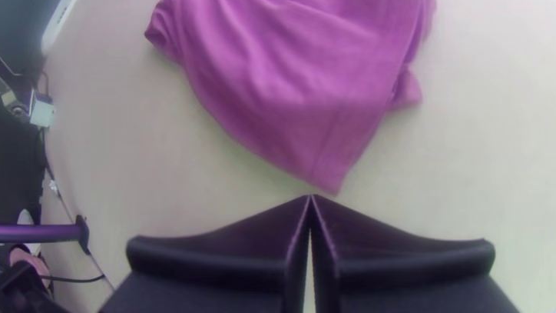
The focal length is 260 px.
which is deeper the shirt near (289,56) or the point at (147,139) the point at (147,139)
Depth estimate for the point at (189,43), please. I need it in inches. 8.6 inches
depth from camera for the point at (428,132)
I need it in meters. 0.177 meters
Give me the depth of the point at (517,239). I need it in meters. 0.139 meters
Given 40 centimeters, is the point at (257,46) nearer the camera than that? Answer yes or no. yes
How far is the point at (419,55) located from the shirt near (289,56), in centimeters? 11.1 centimeters
